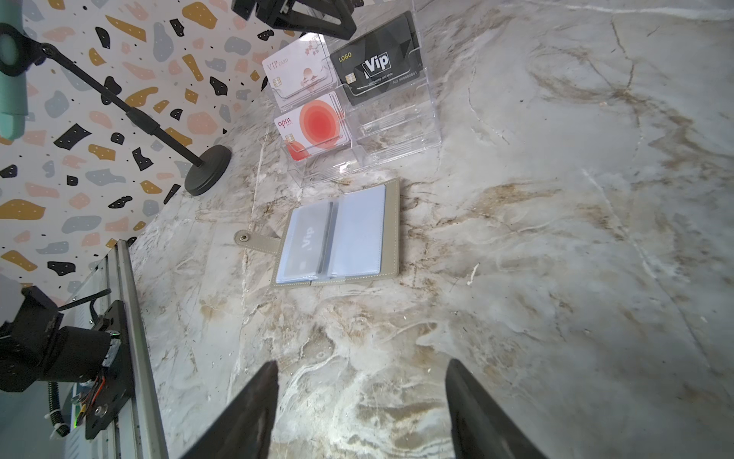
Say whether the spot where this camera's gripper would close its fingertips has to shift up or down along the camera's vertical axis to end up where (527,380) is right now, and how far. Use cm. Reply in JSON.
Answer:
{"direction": "down", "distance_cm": 3.9}

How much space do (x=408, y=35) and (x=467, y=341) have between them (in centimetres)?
26.5

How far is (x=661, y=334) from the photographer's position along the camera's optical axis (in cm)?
14.5

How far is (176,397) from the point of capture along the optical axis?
293 mm

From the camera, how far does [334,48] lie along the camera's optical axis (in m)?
0.28

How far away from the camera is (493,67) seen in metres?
0.30

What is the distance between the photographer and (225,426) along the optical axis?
0.07 m

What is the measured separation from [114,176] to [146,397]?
1.527ft

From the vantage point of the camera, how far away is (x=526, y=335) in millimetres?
173

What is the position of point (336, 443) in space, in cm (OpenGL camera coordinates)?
(-1.9, -15.3, -19.6)

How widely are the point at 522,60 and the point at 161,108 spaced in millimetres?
681

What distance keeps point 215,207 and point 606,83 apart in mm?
537

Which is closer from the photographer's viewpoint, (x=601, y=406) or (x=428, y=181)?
(x=601, y=406)

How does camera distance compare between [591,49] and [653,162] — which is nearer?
[653,162]

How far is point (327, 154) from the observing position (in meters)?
0.37

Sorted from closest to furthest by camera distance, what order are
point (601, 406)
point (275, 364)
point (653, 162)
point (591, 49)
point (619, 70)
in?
point (275, 364) < point (601, 406) < point (653, 162) < point (619, 70) < point (591, 49)

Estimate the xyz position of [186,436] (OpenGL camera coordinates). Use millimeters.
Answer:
(-179, -199, -262)

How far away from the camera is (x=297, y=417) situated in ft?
0.72

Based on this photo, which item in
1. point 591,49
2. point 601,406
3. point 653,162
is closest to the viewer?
point 601,406

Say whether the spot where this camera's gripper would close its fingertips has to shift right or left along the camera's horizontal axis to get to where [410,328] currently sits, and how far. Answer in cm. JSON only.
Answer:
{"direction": "right", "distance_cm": 3.9}

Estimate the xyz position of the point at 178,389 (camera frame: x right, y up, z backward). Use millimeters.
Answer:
(-211, -174, -296)

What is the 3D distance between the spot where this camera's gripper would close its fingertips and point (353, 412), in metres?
0.13

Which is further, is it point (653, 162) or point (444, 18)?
point (444, 18)

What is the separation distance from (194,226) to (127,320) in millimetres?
169

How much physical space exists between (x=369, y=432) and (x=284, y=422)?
0.266ft

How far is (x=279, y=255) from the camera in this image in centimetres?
31.6

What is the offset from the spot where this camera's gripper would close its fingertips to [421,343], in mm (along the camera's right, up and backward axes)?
(46, -33, -105)
